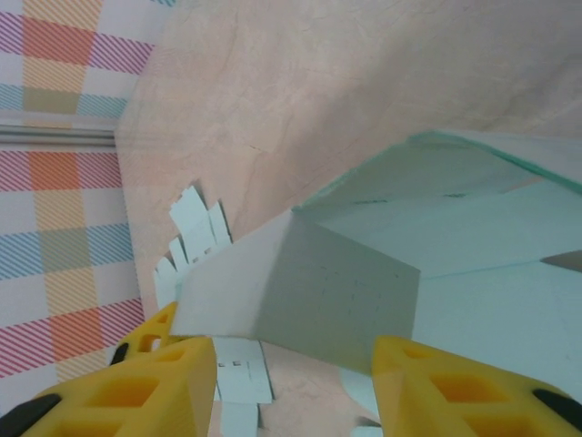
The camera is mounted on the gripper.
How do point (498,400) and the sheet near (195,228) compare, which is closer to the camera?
point (498,400)

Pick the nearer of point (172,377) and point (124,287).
point (172,377)

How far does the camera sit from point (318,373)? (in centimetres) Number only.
31.7

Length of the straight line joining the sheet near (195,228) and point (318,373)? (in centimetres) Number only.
26.2

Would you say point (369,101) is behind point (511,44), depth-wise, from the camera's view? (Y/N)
Y

